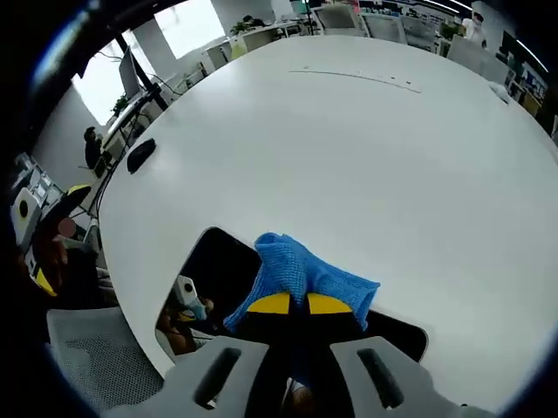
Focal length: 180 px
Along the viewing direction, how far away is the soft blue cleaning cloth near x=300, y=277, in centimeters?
10.3 centimeters
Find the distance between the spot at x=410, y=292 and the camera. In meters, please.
0.111 meters
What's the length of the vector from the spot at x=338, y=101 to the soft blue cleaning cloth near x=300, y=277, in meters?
0.259 meters
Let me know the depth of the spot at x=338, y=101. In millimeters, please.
239 millimeters
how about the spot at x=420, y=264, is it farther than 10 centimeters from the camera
yes
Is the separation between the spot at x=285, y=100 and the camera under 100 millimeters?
no
